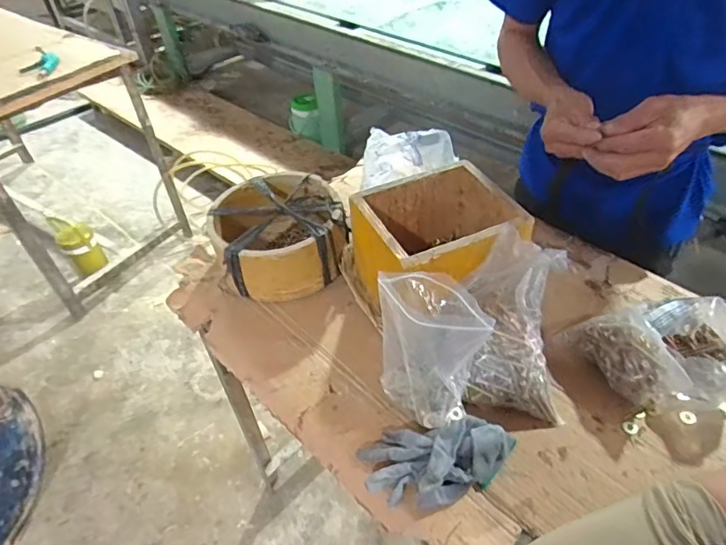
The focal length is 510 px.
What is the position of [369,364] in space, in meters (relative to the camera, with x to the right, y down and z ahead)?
(0.010, 0.137, 0.753)

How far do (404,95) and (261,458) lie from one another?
1.605m

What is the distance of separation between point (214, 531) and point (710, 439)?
1.209 metres

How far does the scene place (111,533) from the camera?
1411 millimetres

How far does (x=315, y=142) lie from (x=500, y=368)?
229.6 centimetres

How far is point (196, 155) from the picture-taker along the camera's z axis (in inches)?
101.91

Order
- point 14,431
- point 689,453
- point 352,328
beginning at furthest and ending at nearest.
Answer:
point 14,431
point 352,328
point 689,453

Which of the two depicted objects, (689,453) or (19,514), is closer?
(689,453)

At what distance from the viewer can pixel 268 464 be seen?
4.490 feet

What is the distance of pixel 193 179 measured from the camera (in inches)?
101.92

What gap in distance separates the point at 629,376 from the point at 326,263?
480 millimetres

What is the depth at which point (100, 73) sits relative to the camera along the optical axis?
172.5 cm

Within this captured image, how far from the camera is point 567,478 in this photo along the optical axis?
24.19 inches

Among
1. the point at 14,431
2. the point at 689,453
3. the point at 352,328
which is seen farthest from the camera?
the point at 14,431

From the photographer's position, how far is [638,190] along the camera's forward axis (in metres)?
0.843

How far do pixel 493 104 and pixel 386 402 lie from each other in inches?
57.59

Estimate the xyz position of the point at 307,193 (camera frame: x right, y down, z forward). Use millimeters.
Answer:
(-102, -147, 950)

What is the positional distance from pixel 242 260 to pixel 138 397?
46.56 inches

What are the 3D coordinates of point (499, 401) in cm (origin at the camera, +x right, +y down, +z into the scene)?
(17.9, 16.9, 65.9)

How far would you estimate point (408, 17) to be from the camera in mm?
2398

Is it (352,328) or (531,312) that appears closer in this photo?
(531,312)

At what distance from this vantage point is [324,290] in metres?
0.870

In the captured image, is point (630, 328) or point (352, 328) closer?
point (630, 328)
